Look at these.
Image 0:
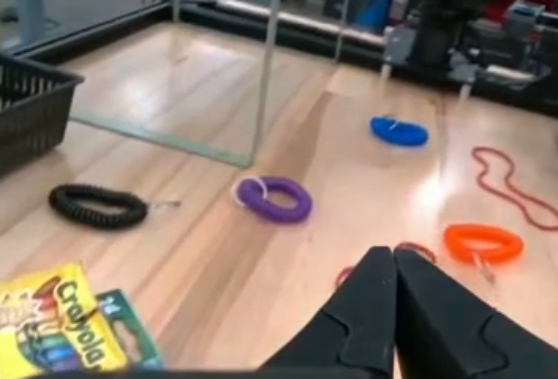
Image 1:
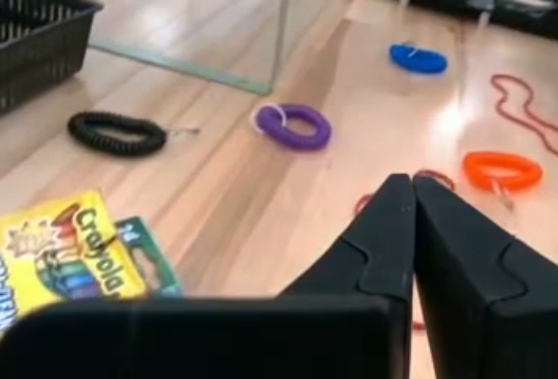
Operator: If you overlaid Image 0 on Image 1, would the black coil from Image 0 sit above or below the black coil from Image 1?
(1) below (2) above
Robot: 1
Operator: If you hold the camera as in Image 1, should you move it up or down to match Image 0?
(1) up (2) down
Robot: 1
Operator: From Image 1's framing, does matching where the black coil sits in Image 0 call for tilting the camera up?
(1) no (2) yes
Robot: 2
